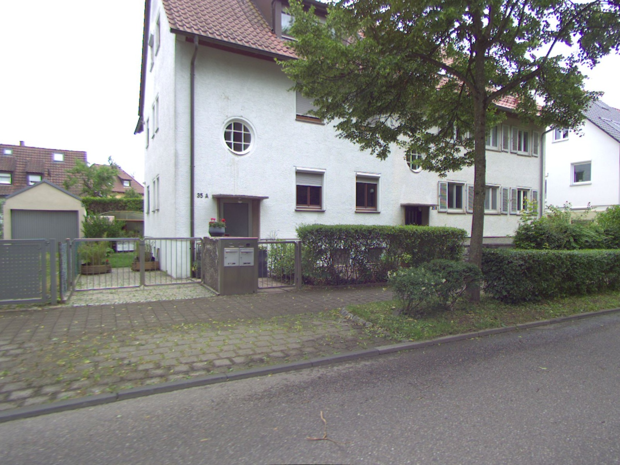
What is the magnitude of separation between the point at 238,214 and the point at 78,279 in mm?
4714

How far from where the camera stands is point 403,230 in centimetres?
1093

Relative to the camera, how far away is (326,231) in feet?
30.6

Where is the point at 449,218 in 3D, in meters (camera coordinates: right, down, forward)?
(5.94, -0.58, 16.19)

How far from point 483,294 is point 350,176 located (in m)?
6.76

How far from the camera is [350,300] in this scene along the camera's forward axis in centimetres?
797

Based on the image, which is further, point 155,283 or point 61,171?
point 61,171

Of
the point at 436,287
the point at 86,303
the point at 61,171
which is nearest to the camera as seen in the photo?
the point at 436,287

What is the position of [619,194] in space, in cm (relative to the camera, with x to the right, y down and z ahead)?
(1871, -220, 2301)

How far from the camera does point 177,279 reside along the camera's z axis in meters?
10.3

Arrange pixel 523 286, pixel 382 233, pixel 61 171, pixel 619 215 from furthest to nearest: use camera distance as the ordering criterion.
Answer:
pixel 61 171 > pixel 619 215 > pixel 382 233 > pixel 523 286

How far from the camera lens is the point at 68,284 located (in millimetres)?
8218

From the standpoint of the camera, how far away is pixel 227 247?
27.6 ft

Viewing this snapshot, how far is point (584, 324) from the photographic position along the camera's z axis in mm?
6691

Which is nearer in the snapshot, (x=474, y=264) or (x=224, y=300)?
(x=474, y=264)

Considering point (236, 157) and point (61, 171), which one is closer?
point (236, 157)

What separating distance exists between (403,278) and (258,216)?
680 centimetres

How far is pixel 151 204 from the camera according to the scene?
1524cm

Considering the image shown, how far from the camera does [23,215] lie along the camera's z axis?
64.1ft

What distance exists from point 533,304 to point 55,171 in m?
38.6

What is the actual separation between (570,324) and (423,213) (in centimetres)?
910

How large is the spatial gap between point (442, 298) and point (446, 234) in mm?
5200

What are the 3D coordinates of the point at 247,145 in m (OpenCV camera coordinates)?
(-1.94, -2.60, 11.86)
